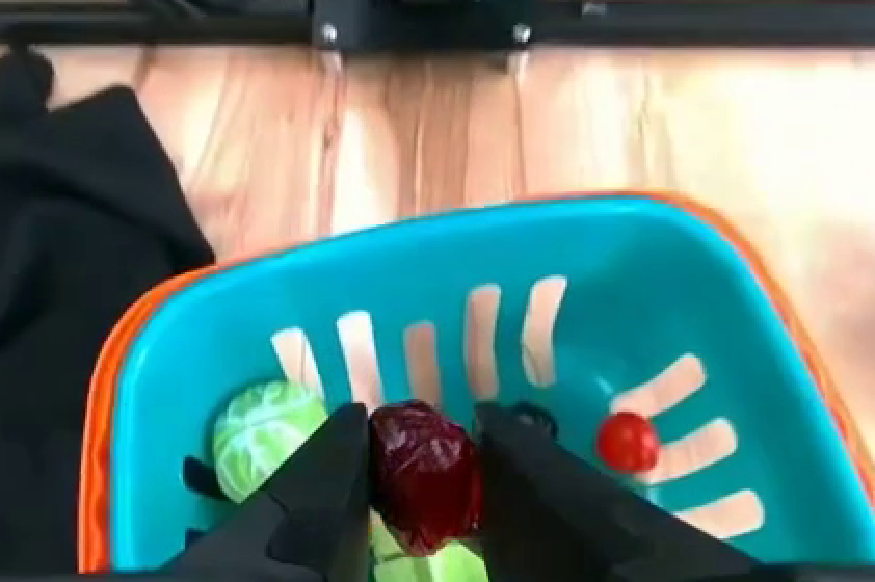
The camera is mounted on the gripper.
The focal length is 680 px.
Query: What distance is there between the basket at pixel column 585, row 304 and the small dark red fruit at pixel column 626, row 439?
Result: Just about 5.7 centimeters.
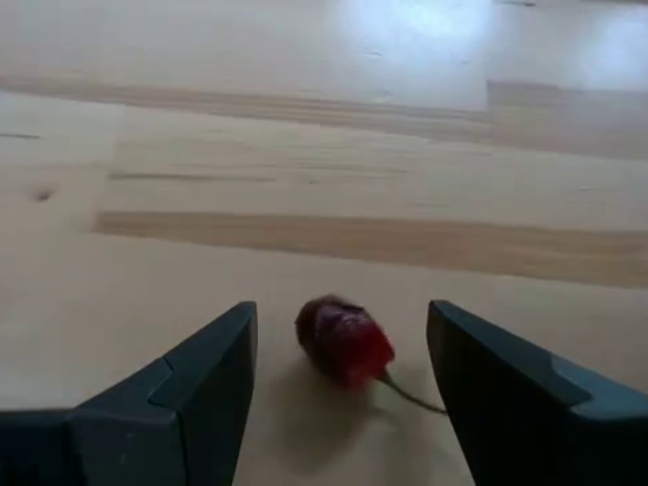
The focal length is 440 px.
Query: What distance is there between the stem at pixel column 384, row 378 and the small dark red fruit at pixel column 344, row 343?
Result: Just about 2.2 centimeters.
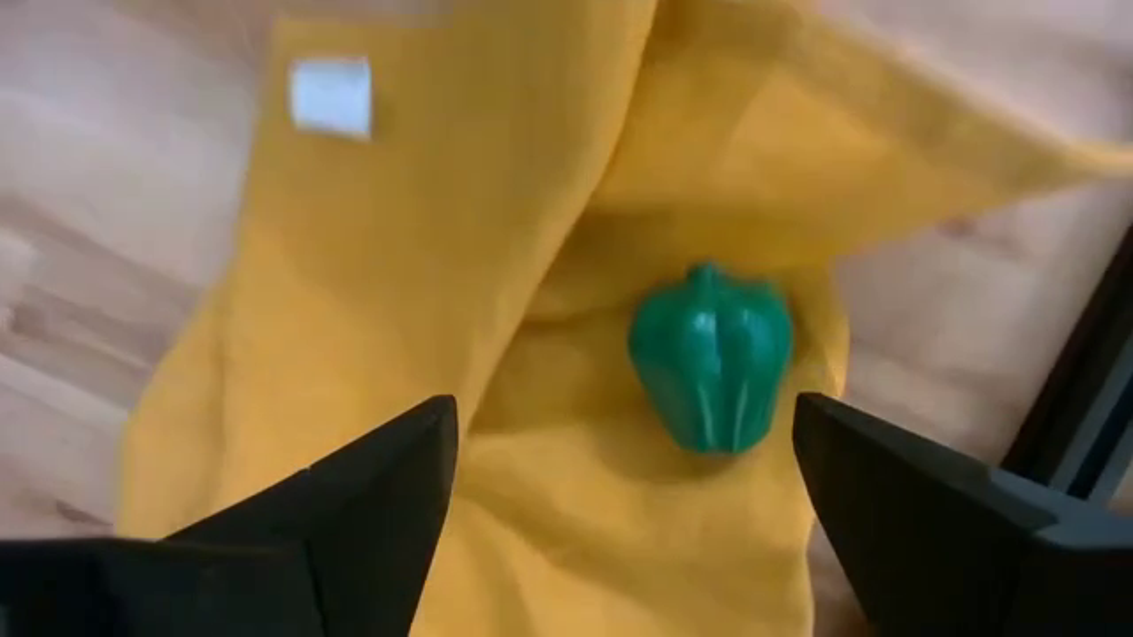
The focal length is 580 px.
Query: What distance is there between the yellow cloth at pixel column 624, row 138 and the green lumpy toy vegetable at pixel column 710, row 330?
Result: Just about 5.9 centimeters.
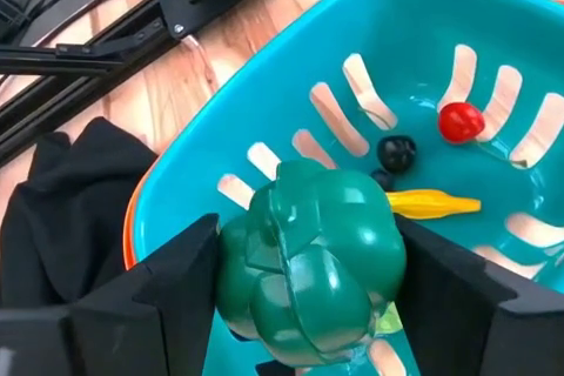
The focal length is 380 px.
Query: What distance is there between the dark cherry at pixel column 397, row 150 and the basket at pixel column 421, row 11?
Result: Just about 8.1 centimeters.
